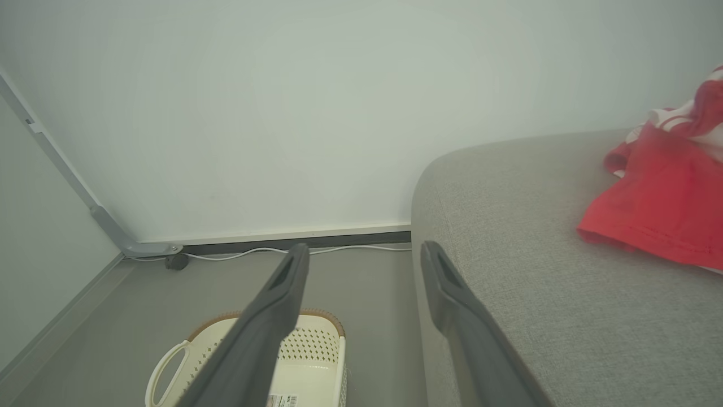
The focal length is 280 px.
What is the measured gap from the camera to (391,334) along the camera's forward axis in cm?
57.6

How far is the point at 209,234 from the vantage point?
87.5 cm

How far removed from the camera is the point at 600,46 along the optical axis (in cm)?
49.5

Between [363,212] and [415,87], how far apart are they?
35.5cm

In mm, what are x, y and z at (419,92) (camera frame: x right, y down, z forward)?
(129, -232, 577)

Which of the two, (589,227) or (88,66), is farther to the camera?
(88,66)

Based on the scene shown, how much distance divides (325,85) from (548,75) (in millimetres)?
450

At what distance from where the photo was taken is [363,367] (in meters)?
0.529

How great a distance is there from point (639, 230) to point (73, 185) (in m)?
1.125

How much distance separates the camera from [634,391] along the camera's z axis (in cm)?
15.2

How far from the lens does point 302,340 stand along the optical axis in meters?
0.509

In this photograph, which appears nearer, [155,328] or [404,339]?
[404,339]

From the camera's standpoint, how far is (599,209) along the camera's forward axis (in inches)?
9.48

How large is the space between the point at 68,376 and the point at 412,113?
0.990 m

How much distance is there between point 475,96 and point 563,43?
0.177 m

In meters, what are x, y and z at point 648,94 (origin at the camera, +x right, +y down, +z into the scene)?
(0.601, -0.225, 0.535)

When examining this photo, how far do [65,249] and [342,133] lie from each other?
789mm

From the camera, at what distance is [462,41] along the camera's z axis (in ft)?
1.689

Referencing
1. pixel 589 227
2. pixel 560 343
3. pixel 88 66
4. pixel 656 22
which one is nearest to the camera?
pixel 560 343

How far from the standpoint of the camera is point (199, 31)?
0.535 metres

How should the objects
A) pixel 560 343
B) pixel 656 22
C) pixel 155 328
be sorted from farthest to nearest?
pixel 155 328 → pixel 656 22 → pixel 560 343

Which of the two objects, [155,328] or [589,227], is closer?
[589,227]

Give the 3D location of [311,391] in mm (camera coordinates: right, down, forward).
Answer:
(-84, 340, 499)
